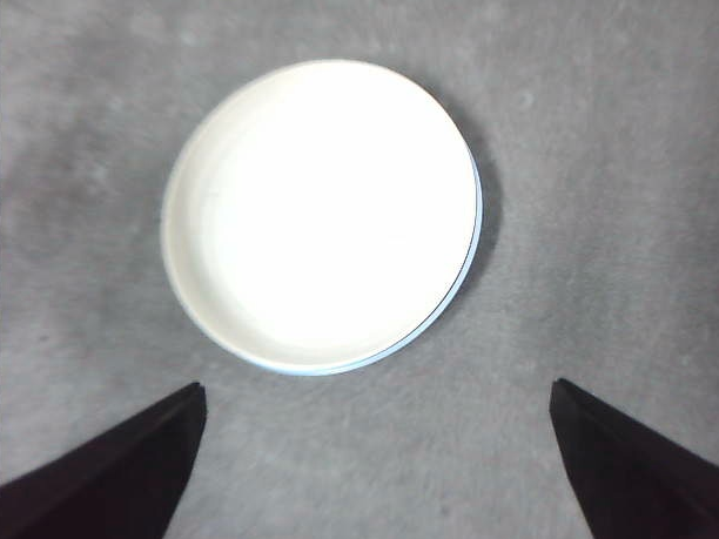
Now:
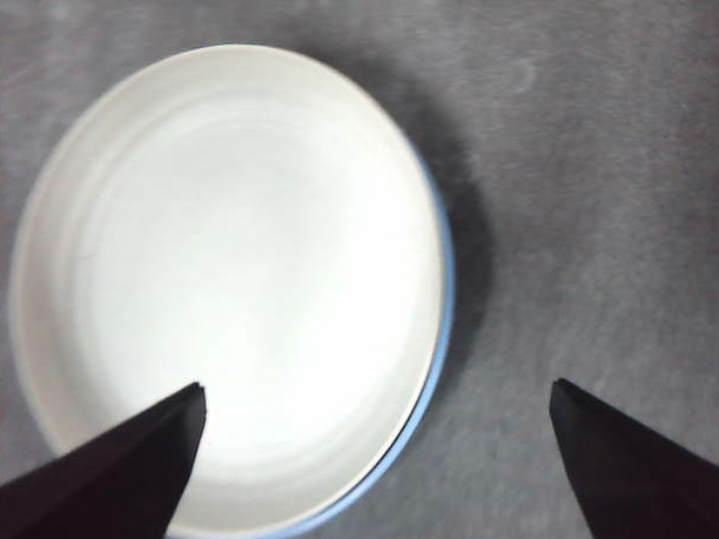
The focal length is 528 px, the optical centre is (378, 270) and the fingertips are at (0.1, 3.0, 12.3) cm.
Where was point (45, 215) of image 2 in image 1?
[188, 170]
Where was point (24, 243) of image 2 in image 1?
[173, 189]
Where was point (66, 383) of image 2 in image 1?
[196, 278]
